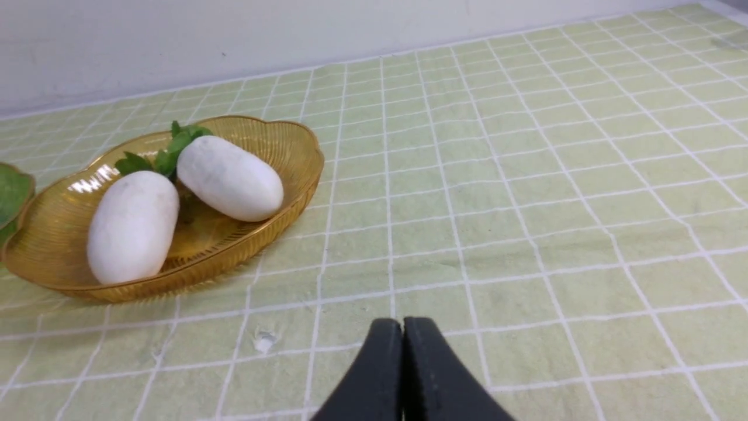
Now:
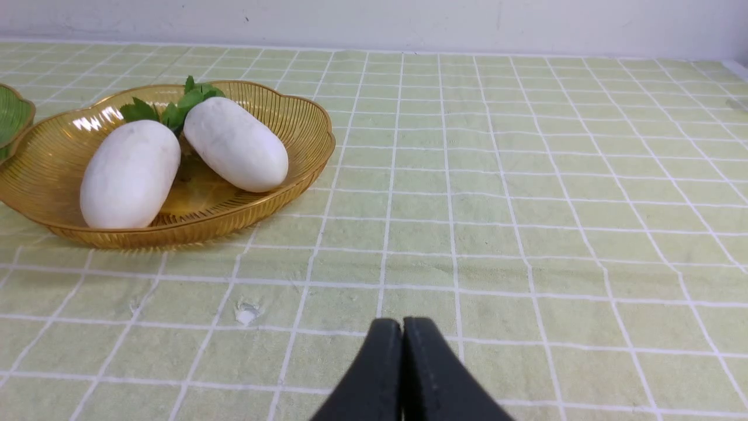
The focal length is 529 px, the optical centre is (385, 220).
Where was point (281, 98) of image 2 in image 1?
[267, 125]
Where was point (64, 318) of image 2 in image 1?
[92, 376]
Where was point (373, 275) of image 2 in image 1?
[382, 282]
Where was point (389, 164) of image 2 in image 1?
[383, 169]
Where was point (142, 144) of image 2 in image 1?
[138, 195]
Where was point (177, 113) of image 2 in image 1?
[169, 158]
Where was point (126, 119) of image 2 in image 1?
[122, 174]
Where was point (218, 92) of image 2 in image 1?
[205, 131]
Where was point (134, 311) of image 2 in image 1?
[157, 358]
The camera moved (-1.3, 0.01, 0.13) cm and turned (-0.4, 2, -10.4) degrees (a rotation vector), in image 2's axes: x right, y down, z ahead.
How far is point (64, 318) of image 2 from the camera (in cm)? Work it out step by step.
Same point in image 1: (92, 376)
Lens distortion: small
Corrected for the turn = (92, 376) rotated by (0.4, -2, 10.4) degrees = (44, 317)
Disparity in x = 44 - 64 = -20 px
Pixels from centre = 44 - 385 = -341 px
Depth = (focal length · move right - pixels from centre · move ahead) / disparity = (529 · (-1.3) - (-341) · 0.13) / (-20) = (-687.7 - (-44.33)) / (-20) = -643.37 / (-20) = 32.2 cm
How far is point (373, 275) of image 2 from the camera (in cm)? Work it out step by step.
Same point in image 1: (382, 282)
Lens distortion: small
Corrected for the turn = (382, 282) rotated by (0.4, -2, 10.4) degrees = (353, 275)
Disparity in x = 353 - 373 = -20 px
Pixels from centre = 353 - 385 = -32 px
Depth = (focal length · move right - pixels from centre · move ahead) / disparity = (529 · (-1.3) - (-32) · 0.13) / (-20) = (-687.7 - (-4.16)) / (-20) = -683.54 / (-20) = 34.2 cm
